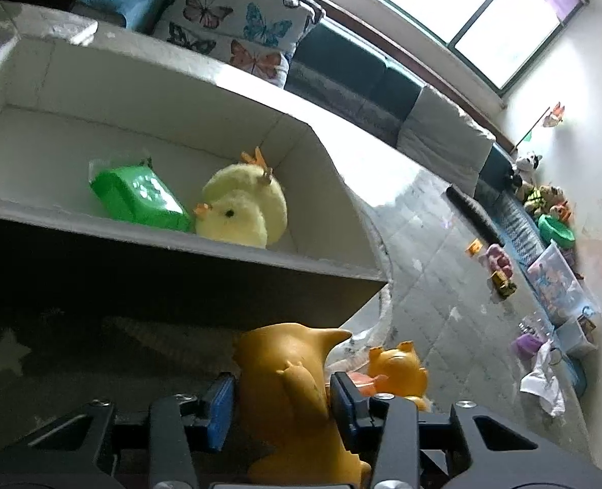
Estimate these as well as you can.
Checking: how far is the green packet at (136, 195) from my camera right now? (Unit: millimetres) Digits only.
210
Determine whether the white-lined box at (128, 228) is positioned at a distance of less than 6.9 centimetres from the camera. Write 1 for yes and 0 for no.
0
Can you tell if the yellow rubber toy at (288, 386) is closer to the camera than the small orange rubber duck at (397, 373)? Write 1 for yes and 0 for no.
1
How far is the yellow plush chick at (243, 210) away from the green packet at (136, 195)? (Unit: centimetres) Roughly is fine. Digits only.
7
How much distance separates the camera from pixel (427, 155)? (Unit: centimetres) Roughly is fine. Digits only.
196
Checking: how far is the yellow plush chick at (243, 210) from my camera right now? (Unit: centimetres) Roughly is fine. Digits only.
23
